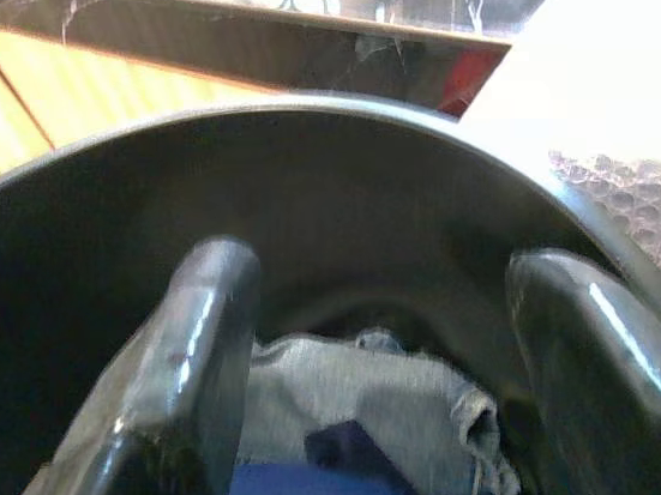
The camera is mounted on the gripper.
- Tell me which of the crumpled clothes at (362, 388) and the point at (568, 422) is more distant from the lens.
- The crumpled clothes at (362, 388) is the more distant one.
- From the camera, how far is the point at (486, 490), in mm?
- Somewhere near 240 mm.
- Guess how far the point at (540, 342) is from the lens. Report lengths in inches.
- Maybe 3.4 in.
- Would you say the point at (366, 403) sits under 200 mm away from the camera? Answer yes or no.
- No
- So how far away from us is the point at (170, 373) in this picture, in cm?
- It's about 6.1 cm away.
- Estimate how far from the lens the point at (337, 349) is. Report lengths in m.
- I'd estimate 0.289 m.
